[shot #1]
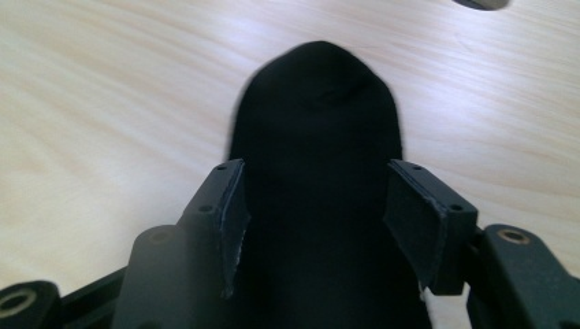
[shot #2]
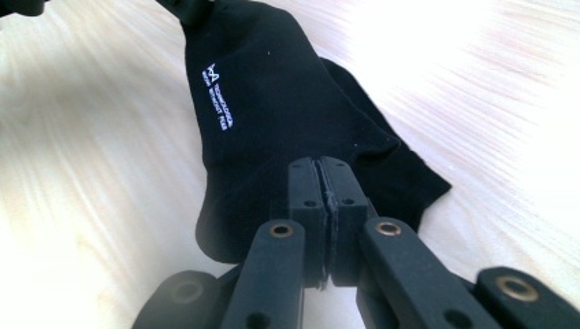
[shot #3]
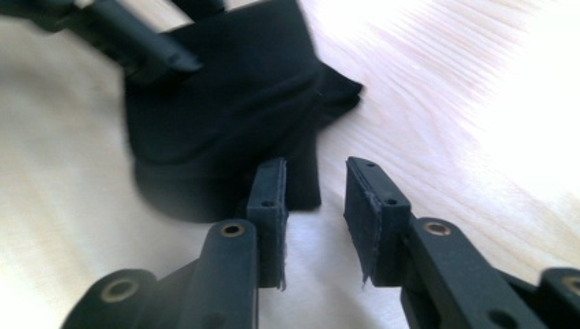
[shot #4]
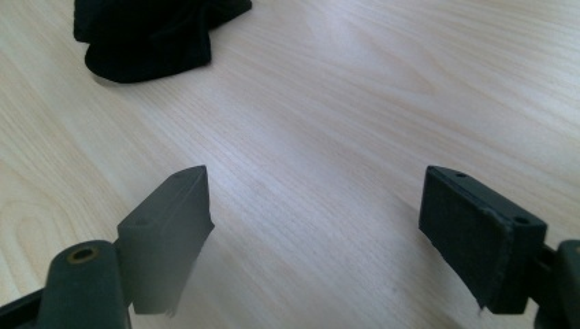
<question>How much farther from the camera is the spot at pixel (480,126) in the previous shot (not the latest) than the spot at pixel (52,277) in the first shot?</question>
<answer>3.3 cm.</answer>
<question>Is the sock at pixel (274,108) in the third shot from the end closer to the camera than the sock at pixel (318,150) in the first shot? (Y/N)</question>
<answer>N.</answer>
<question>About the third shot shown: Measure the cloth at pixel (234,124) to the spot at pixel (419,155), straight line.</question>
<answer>8.1 cm.</answer>
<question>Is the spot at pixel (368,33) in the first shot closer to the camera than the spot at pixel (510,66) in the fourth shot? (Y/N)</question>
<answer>N.</answer>
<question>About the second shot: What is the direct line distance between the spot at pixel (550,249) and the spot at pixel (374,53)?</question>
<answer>19.7 cm.</answer>
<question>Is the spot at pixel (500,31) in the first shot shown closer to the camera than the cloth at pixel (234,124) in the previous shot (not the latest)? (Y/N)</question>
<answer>N.</answer>
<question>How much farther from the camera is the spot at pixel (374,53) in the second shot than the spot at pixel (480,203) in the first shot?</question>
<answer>14.4 cm.</answer>
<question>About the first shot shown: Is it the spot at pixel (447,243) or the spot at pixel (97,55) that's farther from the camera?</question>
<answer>The spot at pixel (97,55).</answer>
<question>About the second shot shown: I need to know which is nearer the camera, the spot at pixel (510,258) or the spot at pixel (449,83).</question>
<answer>The spot at pixel (510,258).</answer>
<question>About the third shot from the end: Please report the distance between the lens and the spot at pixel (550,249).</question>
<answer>16.0 cm.</answer>
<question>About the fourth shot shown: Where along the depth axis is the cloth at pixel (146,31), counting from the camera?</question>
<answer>15.3 cm.</answer>
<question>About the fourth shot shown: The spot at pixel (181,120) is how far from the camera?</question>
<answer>14.6 cm.</answer>
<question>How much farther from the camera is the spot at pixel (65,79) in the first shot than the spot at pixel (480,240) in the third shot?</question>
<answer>4.8 cm.</answer>
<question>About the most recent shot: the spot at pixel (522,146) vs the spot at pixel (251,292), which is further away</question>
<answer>The spot at pixel (522,146).</answer>
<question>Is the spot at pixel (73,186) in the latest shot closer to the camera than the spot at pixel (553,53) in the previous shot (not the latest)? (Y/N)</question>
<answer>Y.</answer>
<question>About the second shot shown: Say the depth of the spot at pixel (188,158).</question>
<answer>21.5 cm.</answer>
